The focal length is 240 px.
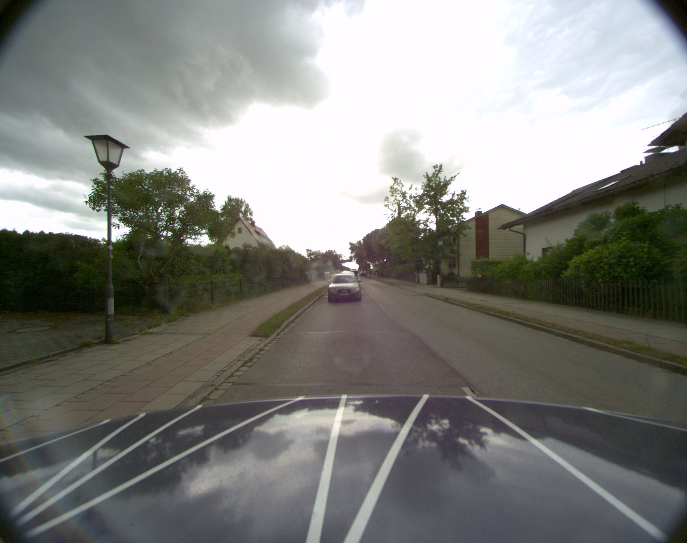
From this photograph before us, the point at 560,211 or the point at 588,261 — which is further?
the point at 560,211

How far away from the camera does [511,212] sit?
2709 centimetres

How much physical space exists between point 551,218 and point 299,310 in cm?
1620

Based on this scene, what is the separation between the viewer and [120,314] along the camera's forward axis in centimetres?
788

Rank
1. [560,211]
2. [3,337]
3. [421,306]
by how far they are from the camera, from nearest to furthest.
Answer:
[3,337] < [421,306] < [560,211]

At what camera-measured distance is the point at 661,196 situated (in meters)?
9.48

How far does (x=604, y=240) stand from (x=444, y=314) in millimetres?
5784

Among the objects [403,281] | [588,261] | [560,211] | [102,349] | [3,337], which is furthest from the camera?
[403,281]

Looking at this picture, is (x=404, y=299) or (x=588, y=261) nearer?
(x=588, y=261)

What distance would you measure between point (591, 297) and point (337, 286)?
9.54 meters

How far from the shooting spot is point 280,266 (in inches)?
793

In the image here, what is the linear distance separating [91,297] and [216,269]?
458 cm

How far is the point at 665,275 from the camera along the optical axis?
652cm

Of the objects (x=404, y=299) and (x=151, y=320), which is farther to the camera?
(x=404, y=299)

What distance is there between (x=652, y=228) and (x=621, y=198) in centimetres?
418

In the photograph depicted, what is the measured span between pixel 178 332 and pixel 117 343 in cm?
124

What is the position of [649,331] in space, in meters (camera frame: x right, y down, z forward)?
(7.28, 1.36, 5.77)

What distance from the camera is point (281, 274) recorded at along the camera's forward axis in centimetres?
2019

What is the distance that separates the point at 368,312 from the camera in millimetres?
9709

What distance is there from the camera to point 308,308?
1064cm

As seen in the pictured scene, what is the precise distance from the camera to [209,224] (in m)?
7.51

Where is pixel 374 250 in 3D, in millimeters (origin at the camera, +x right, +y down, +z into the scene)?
(6925, -5537, 57211)

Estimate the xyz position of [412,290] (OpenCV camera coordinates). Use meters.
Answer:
(5.58, 1.32, 19.91)
